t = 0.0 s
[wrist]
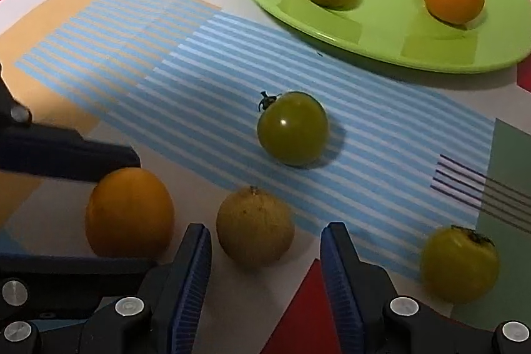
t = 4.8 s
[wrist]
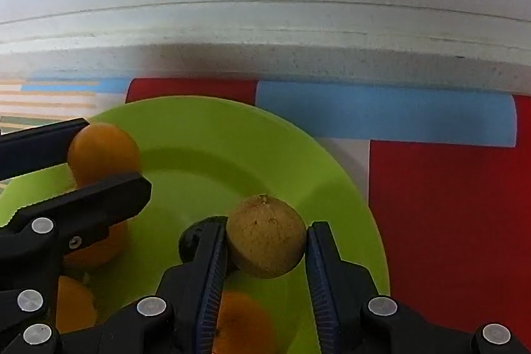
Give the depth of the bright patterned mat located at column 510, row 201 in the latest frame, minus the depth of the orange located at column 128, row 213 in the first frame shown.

6.1 cm

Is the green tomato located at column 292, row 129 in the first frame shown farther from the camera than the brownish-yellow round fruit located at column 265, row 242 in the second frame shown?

yes

